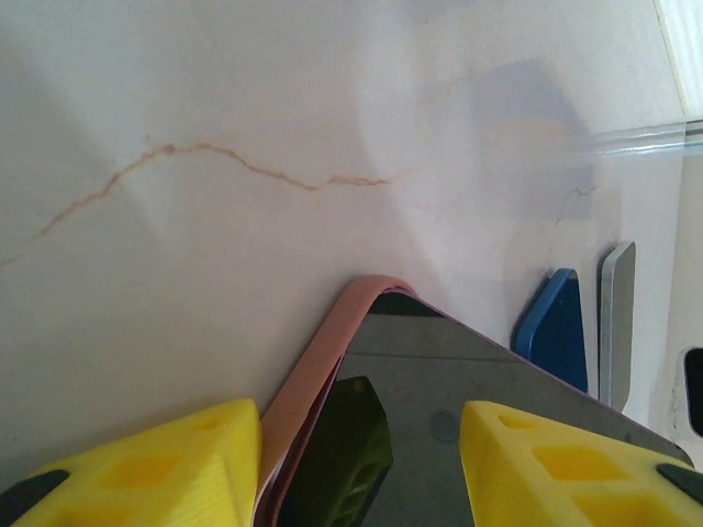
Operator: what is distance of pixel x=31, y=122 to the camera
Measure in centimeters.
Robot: 7 centimeters
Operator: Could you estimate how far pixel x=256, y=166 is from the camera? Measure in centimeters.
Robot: 10 centimeters
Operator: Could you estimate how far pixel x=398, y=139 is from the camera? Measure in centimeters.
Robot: 13 centimeters
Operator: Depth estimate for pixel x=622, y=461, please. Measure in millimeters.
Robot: 64 millimeters
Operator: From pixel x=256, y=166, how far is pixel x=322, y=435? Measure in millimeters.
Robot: 64 millimeters
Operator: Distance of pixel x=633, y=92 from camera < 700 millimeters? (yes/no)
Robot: yes
